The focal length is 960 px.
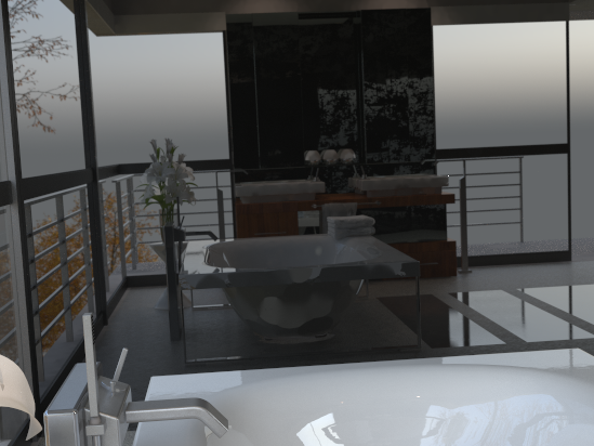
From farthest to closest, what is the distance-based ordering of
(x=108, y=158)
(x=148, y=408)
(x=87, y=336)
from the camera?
(x=108, y=158)
(x=148, y=408)
(x=87, y=336)

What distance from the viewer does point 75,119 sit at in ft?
12.9

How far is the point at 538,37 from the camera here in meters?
4.08

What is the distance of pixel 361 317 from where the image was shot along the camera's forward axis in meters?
4.10

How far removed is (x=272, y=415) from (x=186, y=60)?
1.82 metres

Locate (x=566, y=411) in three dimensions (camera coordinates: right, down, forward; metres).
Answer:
(0.71, 0.50, 2.51)

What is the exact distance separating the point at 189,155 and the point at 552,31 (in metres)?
1.61

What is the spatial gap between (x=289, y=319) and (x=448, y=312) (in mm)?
690

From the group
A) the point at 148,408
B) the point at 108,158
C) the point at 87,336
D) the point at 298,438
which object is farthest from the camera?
the point at 108,158

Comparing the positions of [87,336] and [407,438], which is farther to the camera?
[407,438]

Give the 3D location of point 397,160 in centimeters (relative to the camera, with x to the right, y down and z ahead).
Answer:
(43, -26, 406)

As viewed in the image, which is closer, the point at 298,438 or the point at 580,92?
the point at 298,438

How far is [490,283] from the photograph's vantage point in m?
4.14

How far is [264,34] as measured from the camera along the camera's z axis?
13.0 feet

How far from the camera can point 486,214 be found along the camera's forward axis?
4.11 meters

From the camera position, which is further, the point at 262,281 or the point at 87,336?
the point at 262,281

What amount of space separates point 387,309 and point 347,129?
784 mm

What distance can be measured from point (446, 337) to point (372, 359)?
0.34m

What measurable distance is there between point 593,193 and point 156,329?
1966 millimetres

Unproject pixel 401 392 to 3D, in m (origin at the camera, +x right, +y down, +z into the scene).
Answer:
(0.30, 0.49, 2.75)

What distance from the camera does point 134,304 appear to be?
13.2 ft

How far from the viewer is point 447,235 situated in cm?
411

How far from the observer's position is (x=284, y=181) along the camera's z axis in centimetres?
403
